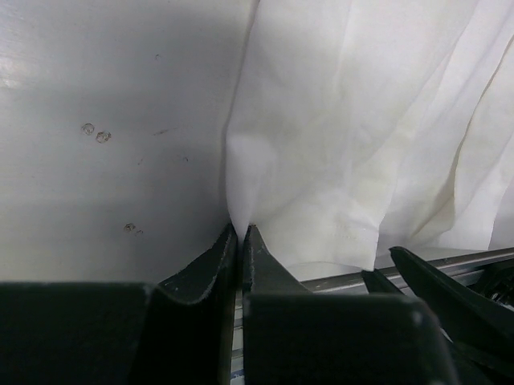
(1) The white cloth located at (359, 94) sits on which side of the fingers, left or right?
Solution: right
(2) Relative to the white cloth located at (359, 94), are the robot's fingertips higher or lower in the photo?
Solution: lower
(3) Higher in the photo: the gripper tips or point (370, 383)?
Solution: the gripper tips
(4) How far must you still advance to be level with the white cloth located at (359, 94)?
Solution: 1.7 in
